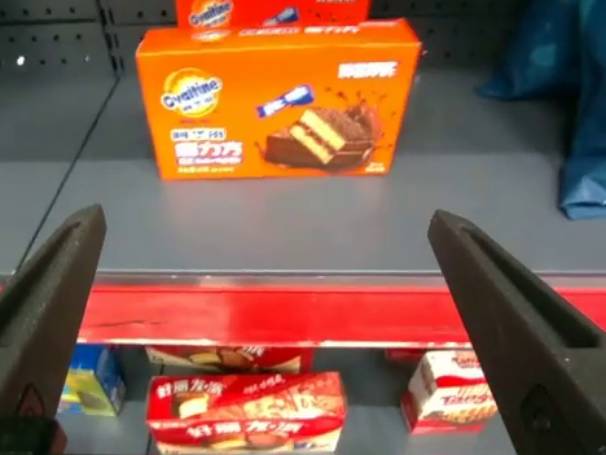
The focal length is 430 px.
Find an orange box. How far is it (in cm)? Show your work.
Pixel: (275, 101)
Edge pixels: (146, 106), (407, 96)
Size in the image = sqrt((407 - 146)^2 + (106 - 96)^2) = 261 px
Real size ≈ 16.6 cm
Distance = focal length * real size / size in the image = 430 * 16.6 / 261 = 27.3 cm
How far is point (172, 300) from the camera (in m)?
0.260
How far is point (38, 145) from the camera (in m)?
0.351
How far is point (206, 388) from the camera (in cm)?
51.9
